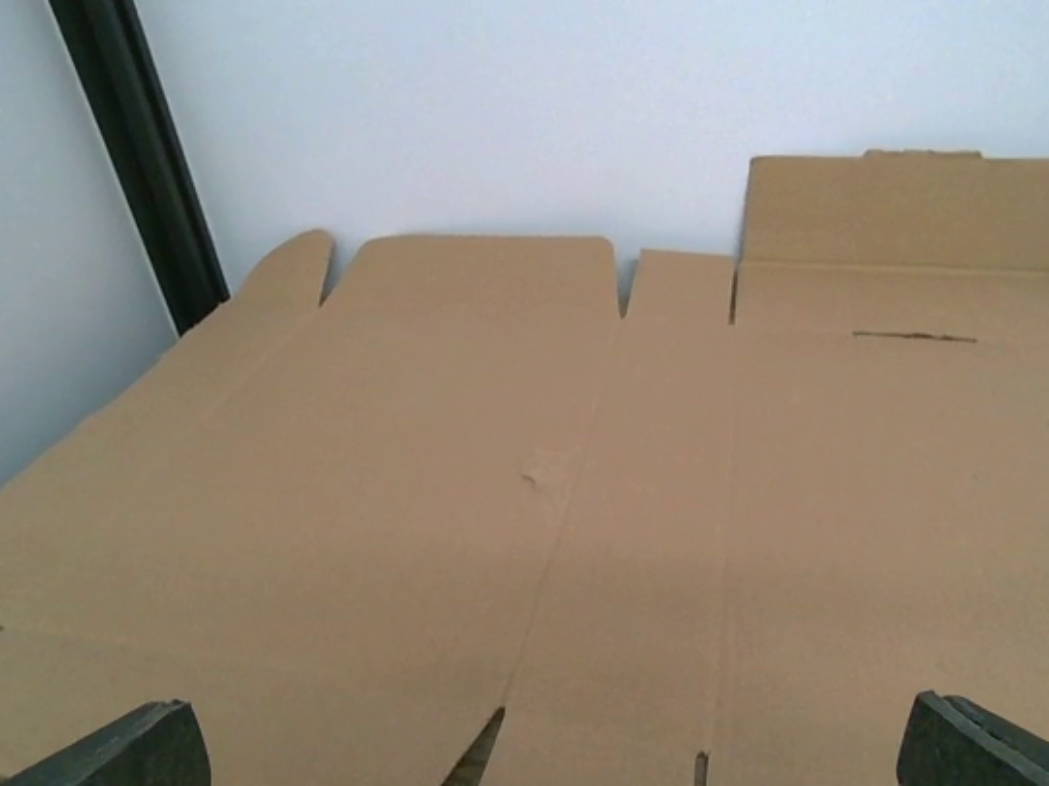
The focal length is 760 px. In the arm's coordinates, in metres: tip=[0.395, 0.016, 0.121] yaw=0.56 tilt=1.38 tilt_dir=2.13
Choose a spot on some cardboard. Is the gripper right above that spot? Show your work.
Cardboard: pixel (417, 502)
Where the gripper would land: below the picture
Offset right in the picture ≈ -0.055 m
Offset up in the picture ≈ 0.181 m
Picture right, in the arm's axes = (cos(yaw), sin(yaw)) = (cos(0.56), sin(0.56)) = (0.847, 0.531)
Picture up, in the arm's axes = (-sin(yaw), cos(yaw)) = (-0.531, 0.847)
Move = offset right × picture right + offset up × picture up = -0.055 × (0.847, 0.531) + 0.181 × (-0.531, 0.847) = (-0.143, 0.124) m
Target = tip + move = (0.395, 0.016) + (-0.143, 0.124) = (0.252, 0.140) m
Length of the move = √((-0.143)² + 0.124²) = 0.189 m
Lined up (within 0.02 m)? 0.189 ≥ 0.02, so no
